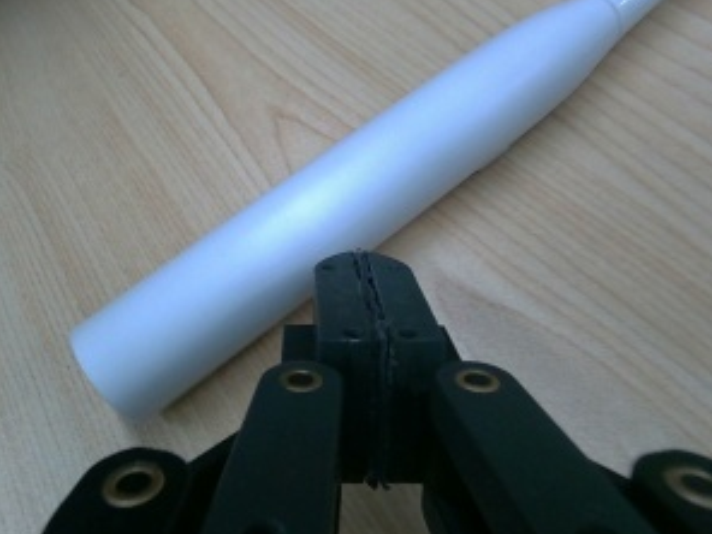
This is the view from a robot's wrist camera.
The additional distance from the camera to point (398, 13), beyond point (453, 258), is 42 mm.
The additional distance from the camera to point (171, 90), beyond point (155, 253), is 28 mm.
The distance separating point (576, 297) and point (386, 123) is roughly 59 mm.
